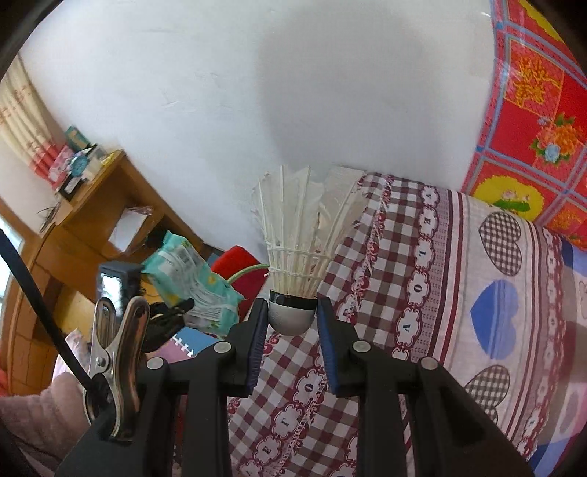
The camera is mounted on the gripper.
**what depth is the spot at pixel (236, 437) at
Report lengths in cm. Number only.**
14.3

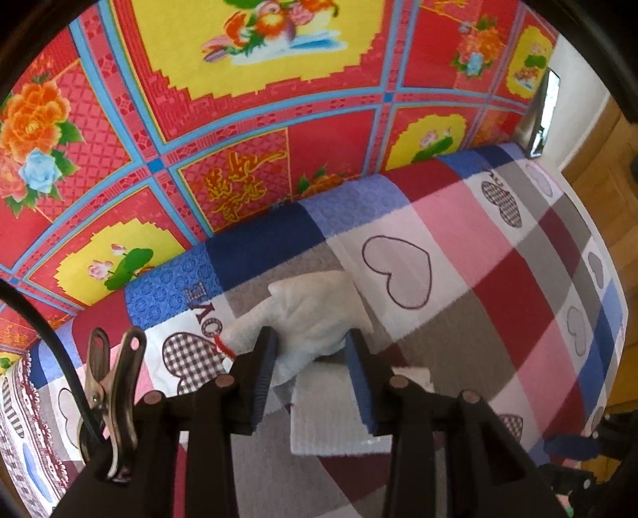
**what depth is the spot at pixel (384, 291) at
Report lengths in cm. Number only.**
15.1

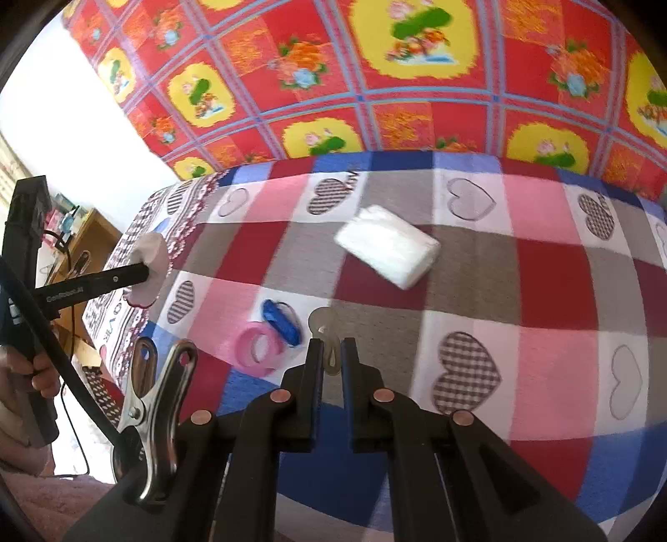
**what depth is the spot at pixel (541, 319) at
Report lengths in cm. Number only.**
13.9

